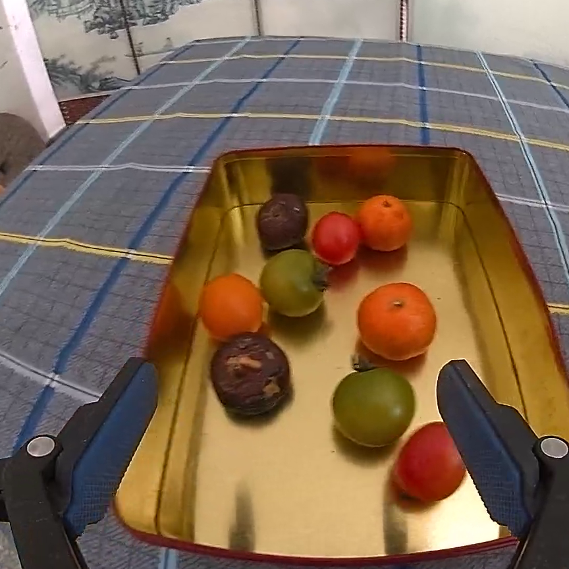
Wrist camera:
Is the width of the dark wrinkled fruit @ (247, 369) above 1 inch?

Yep.

Tell me the distance from the camera to the red tomato @ (431, 469).

5.4 inches.

